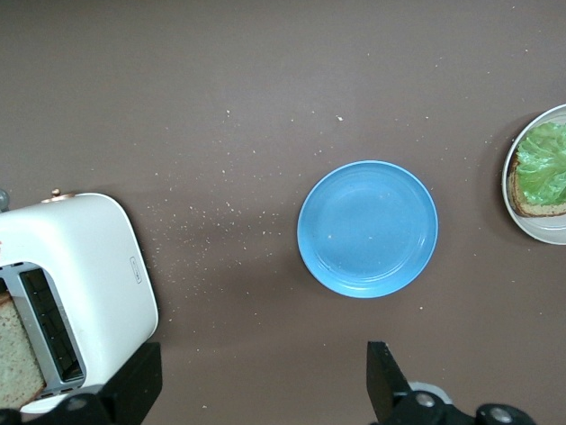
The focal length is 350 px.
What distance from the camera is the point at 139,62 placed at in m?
0.471

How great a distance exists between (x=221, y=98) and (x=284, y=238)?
0.215 m

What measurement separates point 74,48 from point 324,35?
334 millimetres

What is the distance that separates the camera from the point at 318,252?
508 millimetres

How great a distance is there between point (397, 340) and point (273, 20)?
503 millimetres

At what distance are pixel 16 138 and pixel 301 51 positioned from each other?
1.349 feet

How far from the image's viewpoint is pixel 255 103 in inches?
18.95

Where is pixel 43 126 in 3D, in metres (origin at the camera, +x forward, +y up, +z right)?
(0.483, 0.119, -0.331)

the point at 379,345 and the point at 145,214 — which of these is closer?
the point at 379,345

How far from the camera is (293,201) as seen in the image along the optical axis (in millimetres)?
504

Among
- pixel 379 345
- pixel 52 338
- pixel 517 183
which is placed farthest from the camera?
pixel 517 183

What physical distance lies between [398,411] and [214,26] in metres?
0.492

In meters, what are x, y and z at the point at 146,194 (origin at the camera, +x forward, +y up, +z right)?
(0.500, 0.026, -0.195)

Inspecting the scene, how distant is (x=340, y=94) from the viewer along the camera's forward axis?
481 millimetres

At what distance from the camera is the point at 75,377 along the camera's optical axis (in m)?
0.381

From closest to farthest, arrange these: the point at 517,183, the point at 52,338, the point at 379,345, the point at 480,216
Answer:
the point at 379,345 < the point at 52,338 < the point at 517,183 < the point at 480,216

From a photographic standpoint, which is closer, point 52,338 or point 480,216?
point 52,338

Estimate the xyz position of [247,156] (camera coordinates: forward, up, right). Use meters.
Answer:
(0.493, 0.079, -0.051)

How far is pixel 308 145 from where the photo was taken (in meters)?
0.492

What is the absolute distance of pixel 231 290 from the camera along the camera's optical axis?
1.724ft

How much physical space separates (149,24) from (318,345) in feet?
1.702

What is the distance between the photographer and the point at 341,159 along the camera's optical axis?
1.625 ft

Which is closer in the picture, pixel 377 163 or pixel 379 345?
pixel 379 345
